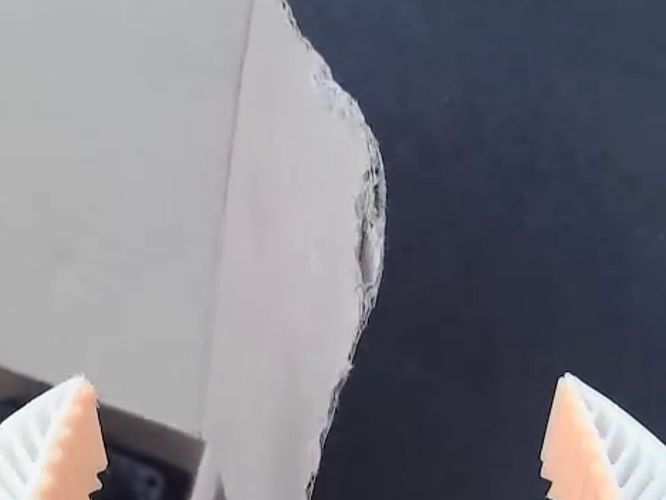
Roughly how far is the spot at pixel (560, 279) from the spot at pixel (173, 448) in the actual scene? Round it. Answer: 16 cm
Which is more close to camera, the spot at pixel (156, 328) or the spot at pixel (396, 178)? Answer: The spot at pixel (156, 328)
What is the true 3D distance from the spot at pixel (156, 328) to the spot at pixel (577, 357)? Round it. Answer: 16 cm
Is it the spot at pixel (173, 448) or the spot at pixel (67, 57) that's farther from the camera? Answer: The spot at pixel (173, 448)
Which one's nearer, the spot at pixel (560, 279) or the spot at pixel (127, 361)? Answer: The spot at pixel (127, 361)
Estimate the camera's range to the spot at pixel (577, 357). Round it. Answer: 29 cm
